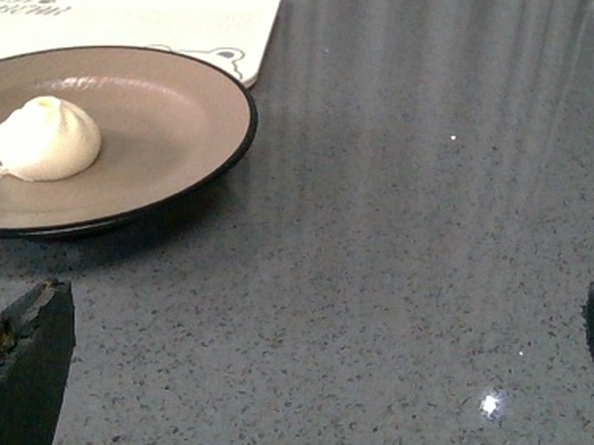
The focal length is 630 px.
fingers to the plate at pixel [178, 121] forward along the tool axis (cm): 29.5
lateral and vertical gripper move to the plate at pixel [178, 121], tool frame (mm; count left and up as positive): 66, -118
